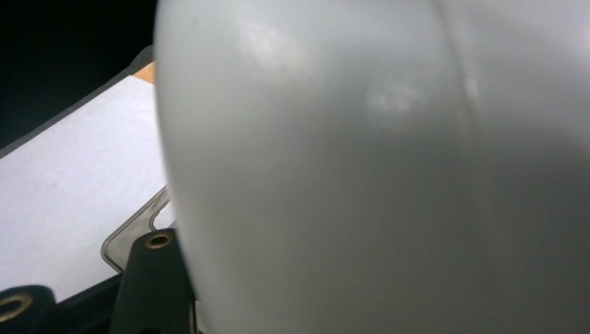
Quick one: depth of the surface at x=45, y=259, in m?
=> 0.278 m or so.
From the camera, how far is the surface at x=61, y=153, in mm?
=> Depth: 358 mm.
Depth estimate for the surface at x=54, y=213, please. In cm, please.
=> Close to 30.8 cm.
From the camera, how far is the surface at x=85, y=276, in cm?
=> I'd say 26.8 cm.
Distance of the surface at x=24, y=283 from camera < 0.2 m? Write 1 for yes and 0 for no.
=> 0
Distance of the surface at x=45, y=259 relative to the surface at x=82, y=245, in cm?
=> Just about 3.2 cm.
